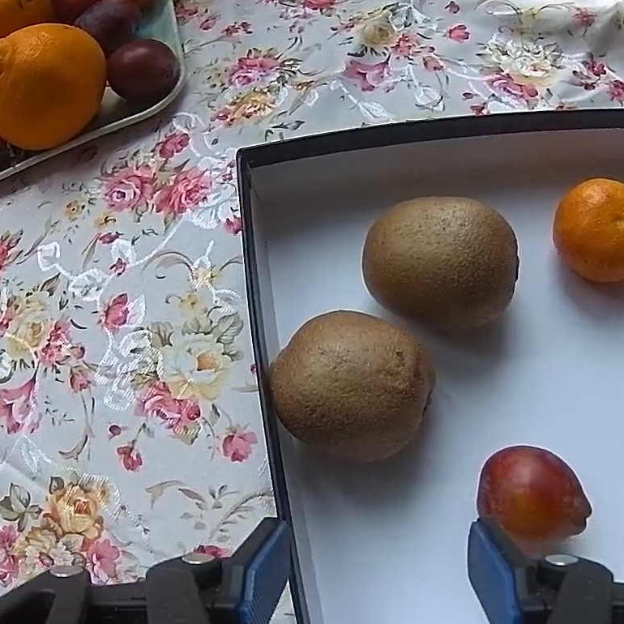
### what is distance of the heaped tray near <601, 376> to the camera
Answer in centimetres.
approx. 23.2 cm

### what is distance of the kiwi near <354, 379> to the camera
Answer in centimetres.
approx. 18.4 cm

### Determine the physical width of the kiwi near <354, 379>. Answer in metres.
approx. 0.050 m

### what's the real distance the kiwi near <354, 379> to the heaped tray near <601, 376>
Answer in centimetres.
approx. 10.8 cm

